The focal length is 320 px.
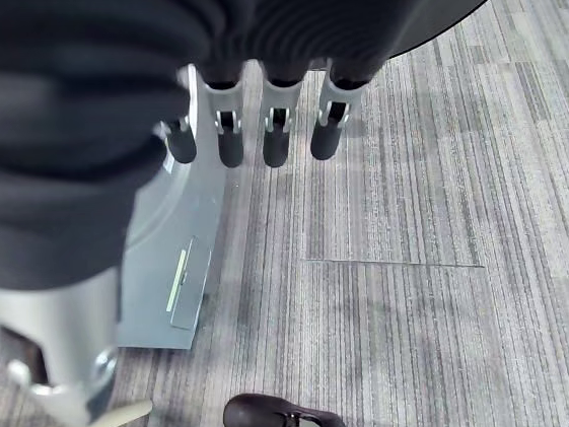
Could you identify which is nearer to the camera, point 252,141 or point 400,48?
point 400,48

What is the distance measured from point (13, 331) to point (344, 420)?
50.8 centimetres

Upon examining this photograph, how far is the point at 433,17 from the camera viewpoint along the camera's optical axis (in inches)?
15.72

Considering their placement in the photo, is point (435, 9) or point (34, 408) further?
point (34, 408)

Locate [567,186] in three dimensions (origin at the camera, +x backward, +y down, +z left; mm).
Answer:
(-578, -47, -494)

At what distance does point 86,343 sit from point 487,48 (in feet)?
2.989

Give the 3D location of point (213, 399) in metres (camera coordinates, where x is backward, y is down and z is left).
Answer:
(-0.493, 0.299, 0.114)

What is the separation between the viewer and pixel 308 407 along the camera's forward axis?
474mm

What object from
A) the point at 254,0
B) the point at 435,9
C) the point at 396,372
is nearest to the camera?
the point at 254,0

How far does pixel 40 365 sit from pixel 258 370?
47.7 centimetres

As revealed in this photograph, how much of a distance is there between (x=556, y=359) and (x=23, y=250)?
641 mm

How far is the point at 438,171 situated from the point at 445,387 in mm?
366

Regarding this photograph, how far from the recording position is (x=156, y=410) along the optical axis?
1.634 ft

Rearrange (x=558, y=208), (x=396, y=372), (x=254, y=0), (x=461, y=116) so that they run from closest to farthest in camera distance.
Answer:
1. (x=254, y=0)
2. (x=396, y=372)
3. (x=558, y=208)
4. (x=461, y=116)

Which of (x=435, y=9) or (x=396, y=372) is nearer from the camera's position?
(x=435, y=9)

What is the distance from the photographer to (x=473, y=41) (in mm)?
746

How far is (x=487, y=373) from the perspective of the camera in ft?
1.540

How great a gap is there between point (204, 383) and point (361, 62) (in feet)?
1.792

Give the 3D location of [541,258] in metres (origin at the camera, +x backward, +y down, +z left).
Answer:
(-0.529, 0.073, -0.415)

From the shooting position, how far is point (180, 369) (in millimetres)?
517

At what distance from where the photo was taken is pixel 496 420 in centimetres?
44.6

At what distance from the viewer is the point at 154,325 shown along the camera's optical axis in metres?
0.393

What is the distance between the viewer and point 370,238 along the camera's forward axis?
0.565 meters
